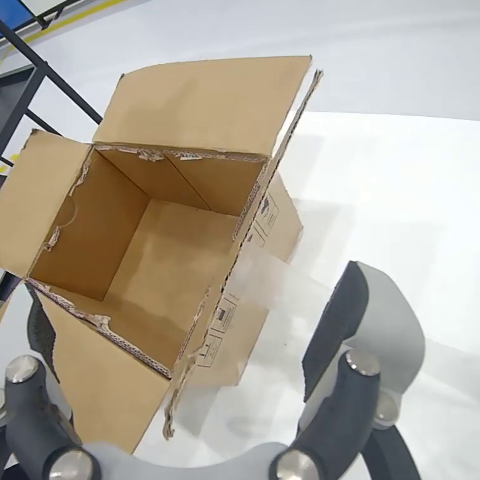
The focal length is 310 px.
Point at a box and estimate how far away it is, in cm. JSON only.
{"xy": [131, 228], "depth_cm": 57.2}
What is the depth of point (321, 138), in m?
0.454
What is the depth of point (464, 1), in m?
1.071
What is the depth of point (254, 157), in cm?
30.5
